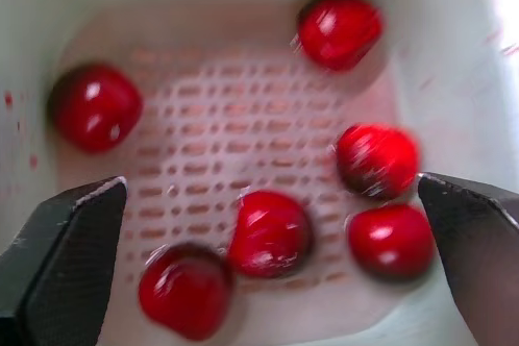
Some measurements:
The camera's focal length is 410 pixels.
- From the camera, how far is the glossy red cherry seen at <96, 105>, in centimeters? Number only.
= 13.6
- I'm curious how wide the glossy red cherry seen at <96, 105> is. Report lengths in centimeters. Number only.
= 2.9
